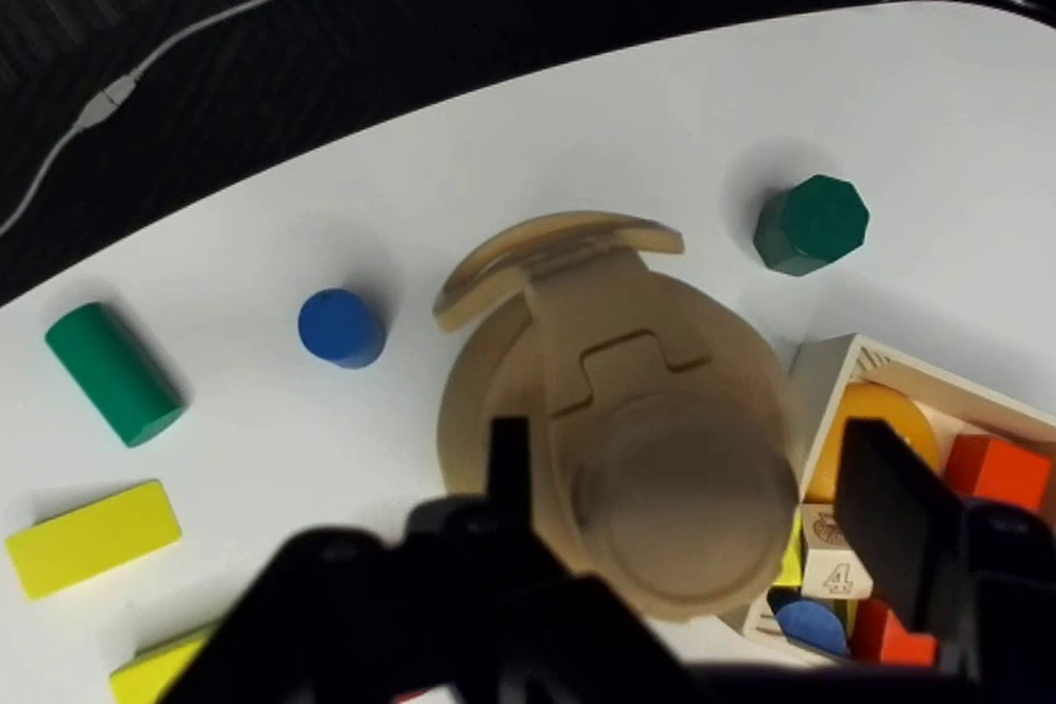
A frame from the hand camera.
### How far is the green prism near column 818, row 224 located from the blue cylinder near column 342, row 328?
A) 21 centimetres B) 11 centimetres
A)

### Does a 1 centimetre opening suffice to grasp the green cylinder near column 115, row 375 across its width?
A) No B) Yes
A)

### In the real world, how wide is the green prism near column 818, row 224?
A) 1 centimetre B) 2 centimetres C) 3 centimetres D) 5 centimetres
D)

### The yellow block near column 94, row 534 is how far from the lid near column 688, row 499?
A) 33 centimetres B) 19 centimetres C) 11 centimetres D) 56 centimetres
A)

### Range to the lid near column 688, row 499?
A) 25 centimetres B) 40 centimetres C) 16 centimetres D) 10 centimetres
C)

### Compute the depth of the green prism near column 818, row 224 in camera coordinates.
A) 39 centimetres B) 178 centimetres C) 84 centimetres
A)

